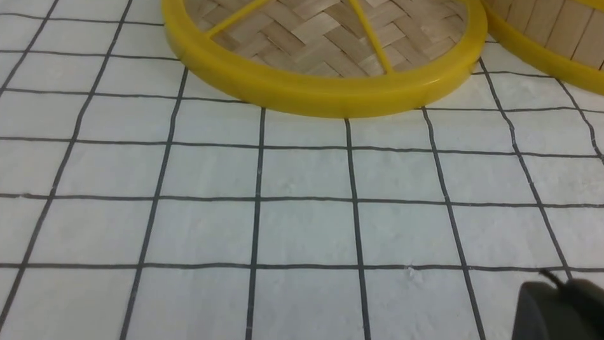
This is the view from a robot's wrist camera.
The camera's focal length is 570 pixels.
Find the real distance, not the image one, between the spot at (473, 162) and the spot at (140, 260). (in cm)

17.8 cm

Say whether the spot at (215, 86) sits closer to the lens than the spot at (425, 309) does. Answer yes or no.

no

Measure how far the spot at (425, 309) and the spot at (81, 188) are from each other. (in cm)

17.1 cm

How far back from the lens is the spot at (472, 245)? (in cm)

26.8 cm

Please tell me the depth of the spot at (473, 162) as seen from the camera. (in cm)

30.9 cm

Find the distance between the spot at (32, 160) and the camera. (in cm)

29.4 cm

